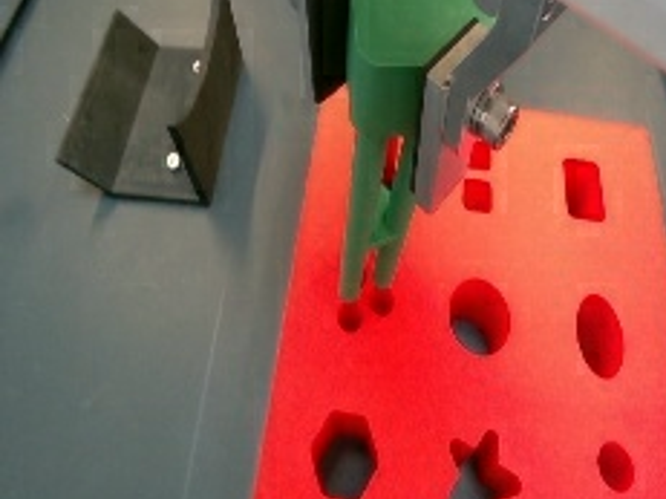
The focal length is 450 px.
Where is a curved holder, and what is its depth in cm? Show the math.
Location: (151, 119)
Opposite edges: (96, 65), (231, 95)
Size in the image = sqrt((231 - 96)^2 + (95 - 65)^2) = 138 px
Real size: about 10.9 cm
Distance = focal length * real size / size in the image = 450 * 10.9 / 138 = 35.5 cm
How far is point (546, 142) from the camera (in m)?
0.308
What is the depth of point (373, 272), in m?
0.271
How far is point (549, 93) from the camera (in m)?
0.388
